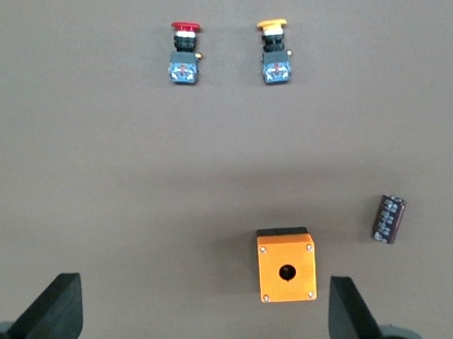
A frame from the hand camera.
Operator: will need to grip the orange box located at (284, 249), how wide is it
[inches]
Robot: 2.8 inches
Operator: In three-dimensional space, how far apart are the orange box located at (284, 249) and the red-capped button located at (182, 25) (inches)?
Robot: 12.3 inches
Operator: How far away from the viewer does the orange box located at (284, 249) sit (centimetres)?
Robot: 53.4 centimetres
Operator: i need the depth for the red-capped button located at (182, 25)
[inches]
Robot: 21.4 inches
